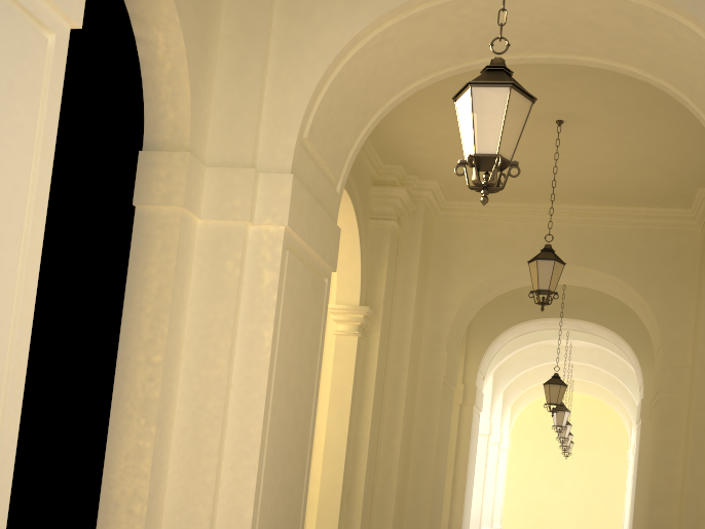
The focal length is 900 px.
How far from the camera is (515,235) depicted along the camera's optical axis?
51.5 ft

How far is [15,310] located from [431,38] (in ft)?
16.9

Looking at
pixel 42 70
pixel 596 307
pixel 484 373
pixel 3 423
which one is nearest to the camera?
pixel 3 423

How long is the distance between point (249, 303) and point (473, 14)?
10.1 feet

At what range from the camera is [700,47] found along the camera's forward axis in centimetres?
732

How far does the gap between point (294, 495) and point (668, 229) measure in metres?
9.62

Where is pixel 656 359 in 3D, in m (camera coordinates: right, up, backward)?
(5.41, -1.65, -15.80)

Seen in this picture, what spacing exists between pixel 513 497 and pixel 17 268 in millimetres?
38417

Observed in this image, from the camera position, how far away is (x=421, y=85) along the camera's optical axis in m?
8.93

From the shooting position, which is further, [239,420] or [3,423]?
[239,420]

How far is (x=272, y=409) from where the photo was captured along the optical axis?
23.8 feet

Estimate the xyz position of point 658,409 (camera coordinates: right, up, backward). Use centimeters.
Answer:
(500, -233, -1434)

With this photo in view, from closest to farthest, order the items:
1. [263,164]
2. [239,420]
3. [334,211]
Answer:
[239,420] → [263,164] → [334,211]

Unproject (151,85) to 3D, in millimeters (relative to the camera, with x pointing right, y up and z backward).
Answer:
(-1552, 1352, -7444)

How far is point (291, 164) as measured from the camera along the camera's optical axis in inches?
297

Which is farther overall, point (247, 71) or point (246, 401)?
point (247, 71)

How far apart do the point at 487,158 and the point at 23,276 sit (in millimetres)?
2675

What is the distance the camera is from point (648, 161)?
13.2m

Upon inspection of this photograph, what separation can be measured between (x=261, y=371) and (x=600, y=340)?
18.8 metres

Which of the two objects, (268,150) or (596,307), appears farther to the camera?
(596,307)

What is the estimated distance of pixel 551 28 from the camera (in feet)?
26.7

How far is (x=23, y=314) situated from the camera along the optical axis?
4137 mm

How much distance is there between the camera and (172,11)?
7159 mm
